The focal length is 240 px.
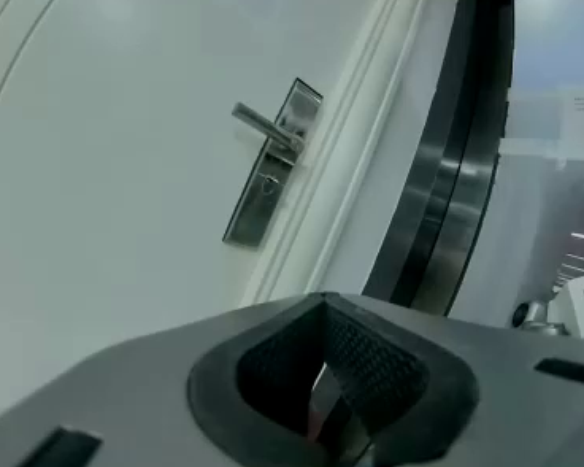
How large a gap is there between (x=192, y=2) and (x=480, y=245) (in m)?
0.80

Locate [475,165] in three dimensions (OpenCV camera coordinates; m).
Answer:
(0.502, -0.166, 0.529)

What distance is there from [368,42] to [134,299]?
68.8 centimetres

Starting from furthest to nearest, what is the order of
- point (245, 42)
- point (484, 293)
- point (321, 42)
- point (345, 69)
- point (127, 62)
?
point (484, 293) > point (345, 69) > point (321, 42) > point (245, 42) > point (127, 62)

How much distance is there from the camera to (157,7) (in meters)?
0.24

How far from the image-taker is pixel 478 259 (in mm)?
506

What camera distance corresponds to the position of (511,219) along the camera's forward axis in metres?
0.46

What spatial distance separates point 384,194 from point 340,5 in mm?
458

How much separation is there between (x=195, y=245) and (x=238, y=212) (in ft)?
0.31

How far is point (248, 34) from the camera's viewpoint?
0.32 m

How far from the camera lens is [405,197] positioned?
22.53 inches

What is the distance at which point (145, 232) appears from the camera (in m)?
0.37

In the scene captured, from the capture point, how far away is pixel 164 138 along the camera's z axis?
0.33 meters

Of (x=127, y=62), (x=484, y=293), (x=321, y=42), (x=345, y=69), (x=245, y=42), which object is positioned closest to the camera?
(x=127, y=62)

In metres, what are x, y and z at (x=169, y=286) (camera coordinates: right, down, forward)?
(-0.216, 0.099, 0.412)

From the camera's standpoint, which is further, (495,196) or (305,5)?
(495,196)

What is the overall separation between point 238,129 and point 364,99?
10.43 inches

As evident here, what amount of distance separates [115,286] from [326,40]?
23.99 inches

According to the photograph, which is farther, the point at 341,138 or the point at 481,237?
the point at 481,237

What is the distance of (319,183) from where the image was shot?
447 mm

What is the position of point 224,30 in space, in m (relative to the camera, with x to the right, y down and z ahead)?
(-0.122, -0.328, 0.304)

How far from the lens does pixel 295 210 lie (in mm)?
448
